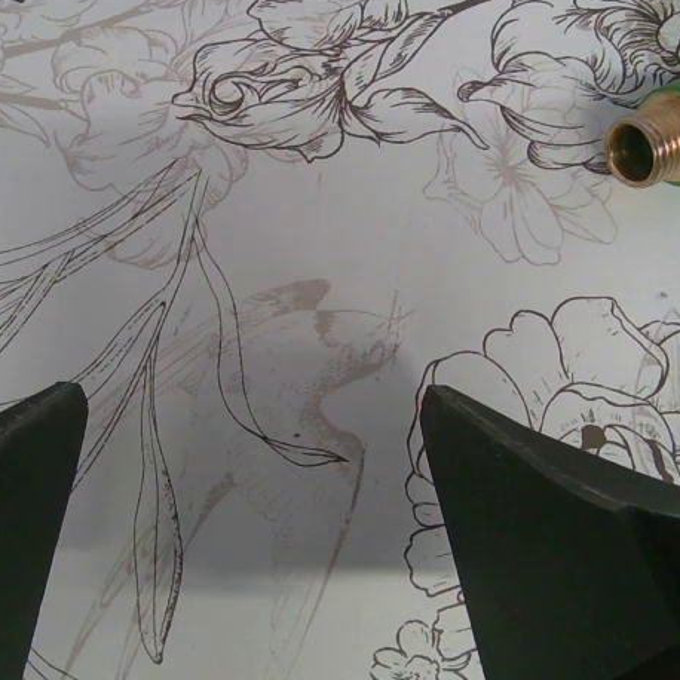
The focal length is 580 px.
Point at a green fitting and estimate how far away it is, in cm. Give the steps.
Location: (674, 141)
Edge pixels: (669, 83), (669, 181)
Apparent size = 181 − 83 = 98 px
Physical size ≈ 2.5 cm
Depth = focal length × physical size / apparent size = 580 × 2.5 / 98 = 14.8 cm
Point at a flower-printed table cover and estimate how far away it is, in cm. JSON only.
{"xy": [259, 204], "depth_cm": 17.1}
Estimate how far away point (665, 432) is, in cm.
15.6
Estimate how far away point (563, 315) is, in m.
0.162
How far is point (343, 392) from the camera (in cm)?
16.1
